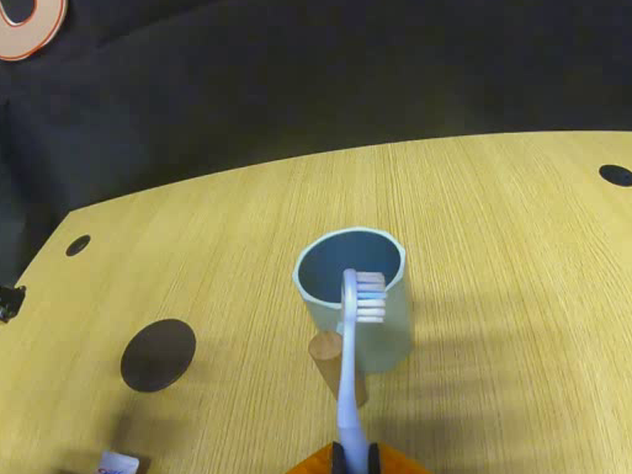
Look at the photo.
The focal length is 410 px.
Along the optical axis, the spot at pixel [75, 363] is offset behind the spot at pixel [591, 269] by 6.6 cm.
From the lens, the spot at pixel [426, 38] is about 47.3 cm away.
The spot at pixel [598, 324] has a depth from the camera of 24.9 cm.
